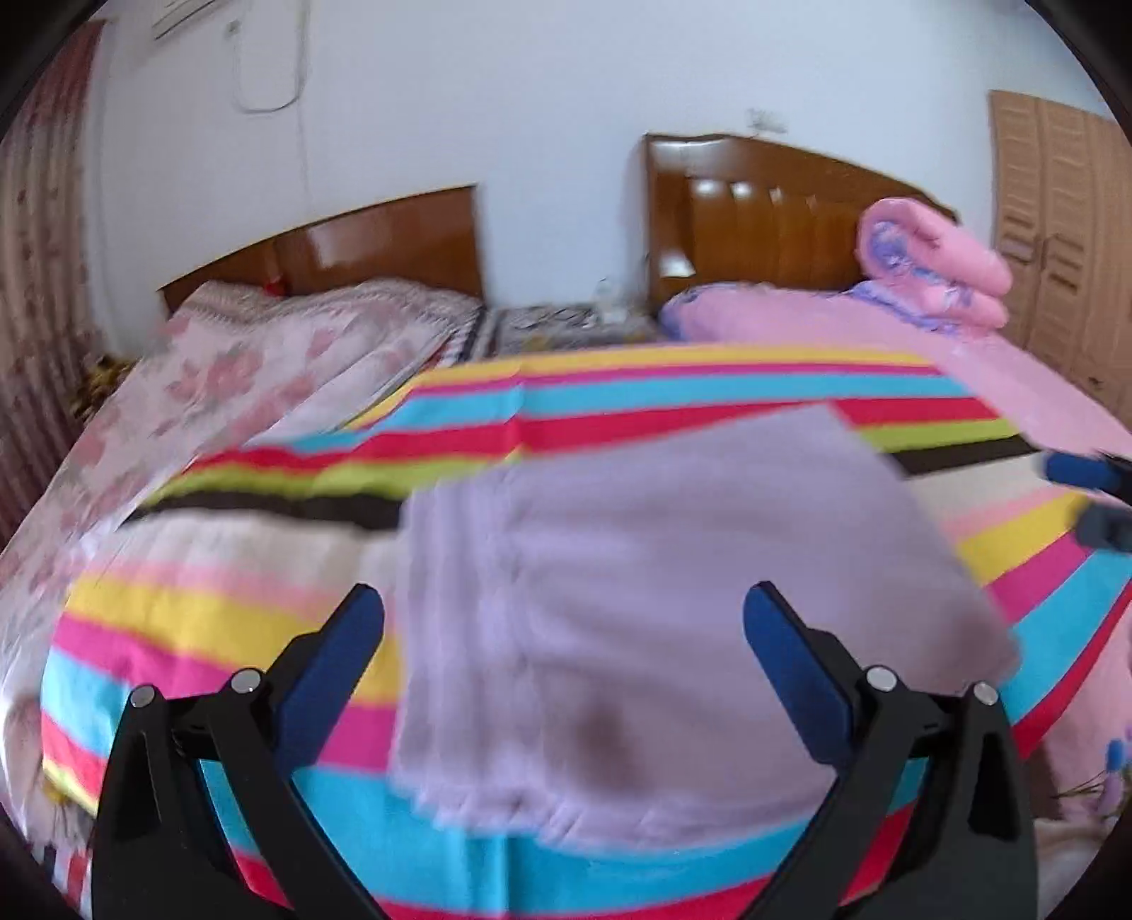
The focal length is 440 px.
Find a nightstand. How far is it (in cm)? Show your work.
Pixel: (524, 330)
Edge pixels: (494, 332), (650, 319)
Size in pixels = √((650 - 494)² + (332 - 319)²) = 157 px
Physical size ≈ 50.3 cm
Depth = focal length × physical size / size in pixels = 440 × 50.3 / 157 = 141.0 cm
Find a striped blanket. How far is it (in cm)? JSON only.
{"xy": [202, 589], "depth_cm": 22.3}
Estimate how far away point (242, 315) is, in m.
1.170
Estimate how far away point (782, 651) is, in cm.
8.5
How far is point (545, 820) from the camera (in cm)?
11.3
